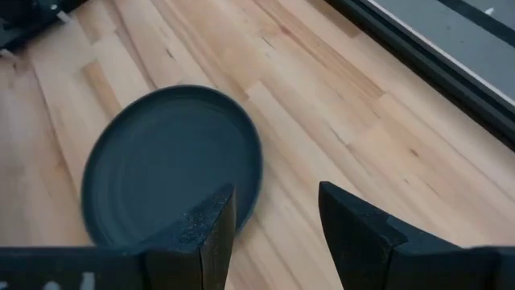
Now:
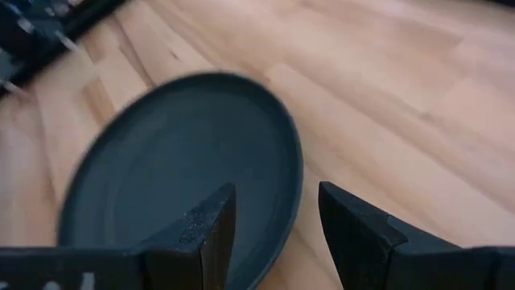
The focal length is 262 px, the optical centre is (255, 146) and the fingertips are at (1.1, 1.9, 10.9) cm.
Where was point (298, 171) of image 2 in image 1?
[259, 173]
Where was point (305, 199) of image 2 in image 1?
[263, 192]
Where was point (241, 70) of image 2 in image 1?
[226, 82]
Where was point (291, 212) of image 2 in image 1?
[253, 199]
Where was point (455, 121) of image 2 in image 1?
[365, 154]
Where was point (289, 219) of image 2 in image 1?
[251, 204]
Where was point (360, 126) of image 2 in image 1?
[307, 147]
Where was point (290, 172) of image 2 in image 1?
[254, 174]
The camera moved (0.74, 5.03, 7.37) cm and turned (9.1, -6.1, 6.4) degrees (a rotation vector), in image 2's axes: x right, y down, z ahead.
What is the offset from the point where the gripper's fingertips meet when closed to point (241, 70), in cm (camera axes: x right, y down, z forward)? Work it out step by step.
Same point in image 1: (226, 82)
Lens distortion: small
With the camera's turn undone = (226, 82) rotated by (-9.1, 6.1, -6.4) degrees = (250, 127)
Parallax in y = 127 - 70 = 57 px
Pixels from centre = 127 - 146 = -19 px
Depth = (focal length · move down - pixels from centre · move ahead) / parallax = (262 · 5.03 - (-19) · 7.37) / 57 = (1317.86 - (-140.03)) / 57 = 1457.89 / 57 = 25.6 cm
Right of the camera = (x - centre x) · depth / focal length = (241 - 255) · 25.6 / 262 = -1.4 cm
Down from the camera = (y - centre y) · depth / focal length = (70 - 146) · 25.6 / 262 = -7.4 cm
Offset = (right, down, depth) - fingertips = (-1.4, -7.4, 25.6) - (1.1, 1.9, 10.9) = (-2.5, -9.3, 14.7) cm
If I closed now, would that point be between the fingertips? no
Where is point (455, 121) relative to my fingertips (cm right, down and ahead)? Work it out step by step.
Same point in image 1: (365, 154)
Lens distortion: small
With the camera's turn undone = (365, 154) rotated by (-9.1, 6.1, -6.4) degrees = (404, 183)
Parallax in y = 183 - 121 = 62 px
Pixels from centre = 183 - 146 = 37 px
Depth = (focal length · move down - pixels from centre · move ahead) / parallax = (262 · 5.03 - 37 · 7.37) / 62 = (1317.86 - 272.69) / 62 = 1045.17 / 62 = 16.9 cm
Right of the camera ≈ 13.1 cm
Down from the camera ≈ -1.7 cm
Offset = (right, down, depth) - fingertips = (13.1, -1.7, 16.9) - (1.1, 1.9, 10.9) = (12.0, -3.6, 6.0) cm
If I closed now, would that point be between the fingertips? no
